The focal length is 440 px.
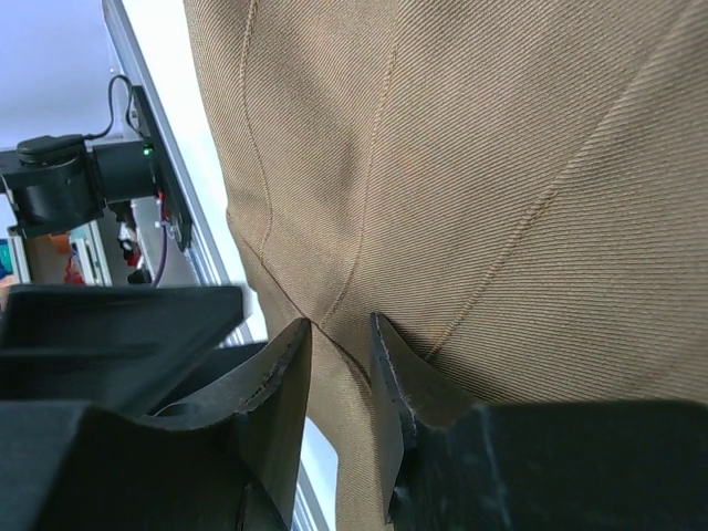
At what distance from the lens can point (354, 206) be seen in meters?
0.138

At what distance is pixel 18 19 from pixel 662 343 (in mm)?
800

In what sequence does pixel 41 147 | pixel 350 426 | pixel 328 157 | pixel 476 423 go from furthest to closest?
pixel 41 147 → pixel 350 426 → pixel 328 157 → pixel 476 423

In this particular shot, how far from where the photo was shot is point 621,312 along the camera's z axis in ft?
0.258

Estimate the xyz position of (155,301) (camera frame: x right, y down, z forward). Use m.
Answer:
(-0.074, 0.012, 0.161)

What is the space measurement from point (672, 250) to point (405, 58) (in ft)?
0.219

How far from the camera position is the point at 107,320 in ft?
0.515

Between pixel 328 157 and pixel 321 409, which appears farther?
pixel 321 409

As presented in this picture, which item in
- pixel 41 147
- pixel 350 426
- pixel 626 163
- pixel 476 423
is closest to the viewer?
pixel 476 423

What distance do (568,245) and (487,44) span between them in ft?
0.135

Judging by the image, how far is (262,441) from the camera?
7.6cm

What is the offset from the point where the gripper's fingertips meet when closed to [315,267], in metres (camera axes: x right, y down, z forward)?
(-0.011, -0.020, 0.023)

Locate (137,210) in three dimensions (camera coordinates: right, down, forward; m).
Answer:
(-0.289, -0.077, 0.575)

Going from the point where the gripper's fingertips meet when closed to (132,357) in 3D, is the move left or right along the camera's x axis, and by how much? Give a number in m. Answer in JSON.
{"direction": "left", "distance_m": 0.073}

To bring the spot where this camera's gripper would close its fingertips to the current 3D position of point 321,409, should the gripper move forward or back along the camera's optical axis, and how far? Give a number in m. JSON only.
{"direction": "forward", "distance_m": 0.059}

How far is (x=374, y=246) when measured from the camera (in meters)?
0.134

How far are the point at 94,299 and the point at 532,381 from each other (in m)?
0.149

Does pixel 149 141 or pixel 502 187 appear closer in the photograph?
pixel 502 187

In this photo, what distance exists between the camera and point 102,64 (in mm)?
683

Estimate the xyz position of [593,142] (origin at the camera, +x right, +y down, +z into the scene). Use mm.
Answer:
(40, -21, 73)

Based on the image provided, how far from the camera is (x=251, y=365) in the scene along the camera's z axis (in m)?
0.099

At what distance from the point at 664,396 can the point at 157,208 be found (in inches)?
20.42

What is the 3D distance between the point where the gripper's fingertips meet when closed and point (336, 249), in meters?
0.027

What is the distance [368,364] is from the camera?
163mm

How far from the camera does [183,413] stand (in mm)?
71

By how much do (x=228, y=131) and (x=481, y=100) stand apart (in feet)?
0.394

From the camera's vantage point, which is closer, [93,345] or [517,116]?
[517,116]
